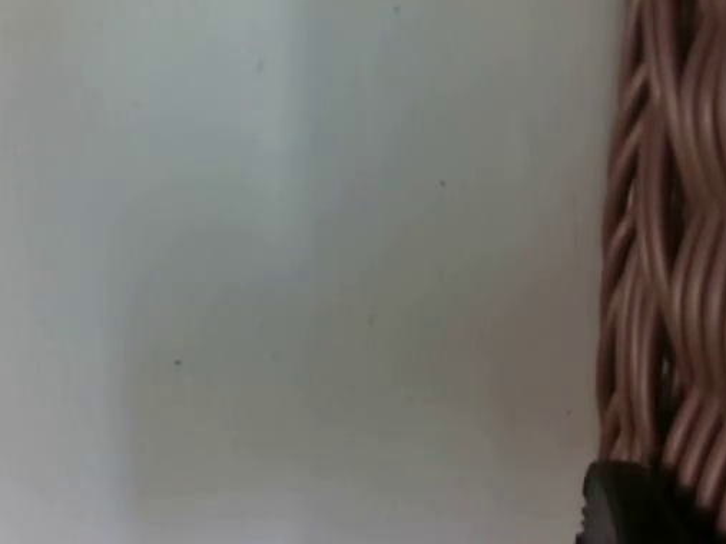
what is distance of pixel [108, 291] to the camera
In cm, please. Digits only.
12.3

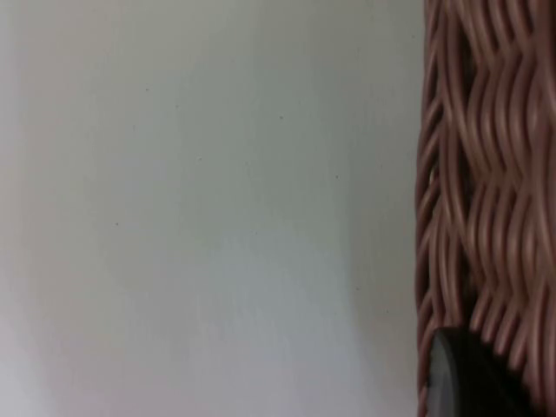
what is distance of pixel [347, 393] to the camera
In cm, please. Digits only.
27.4

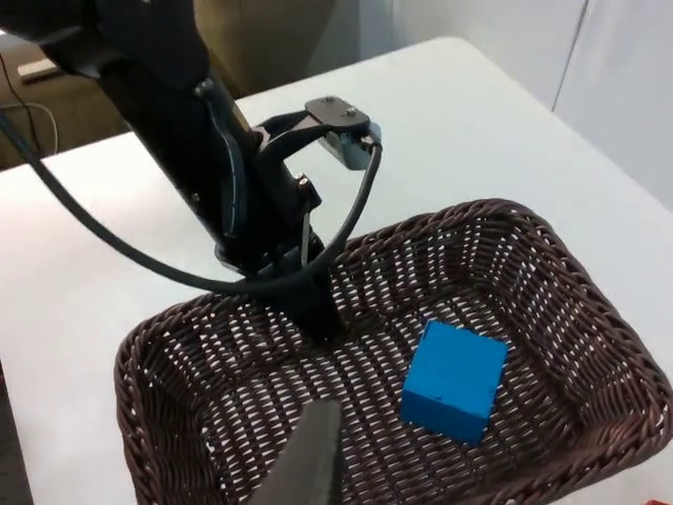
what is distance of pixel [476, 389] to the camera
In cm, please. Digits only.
47.6

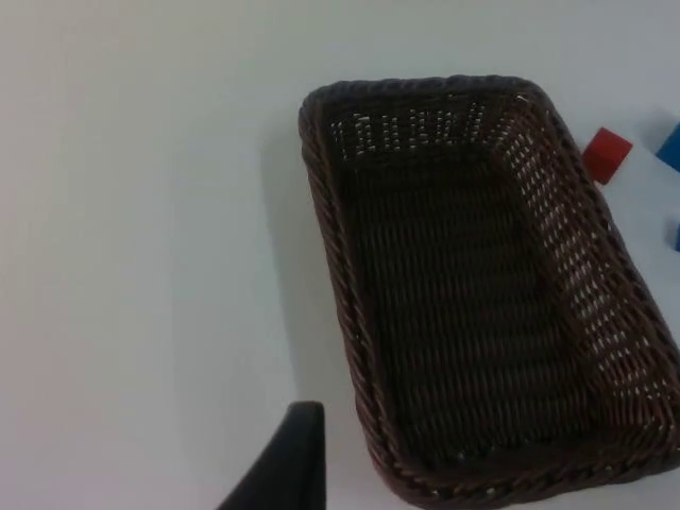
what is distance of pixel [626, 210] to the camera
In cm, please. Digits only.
52.9

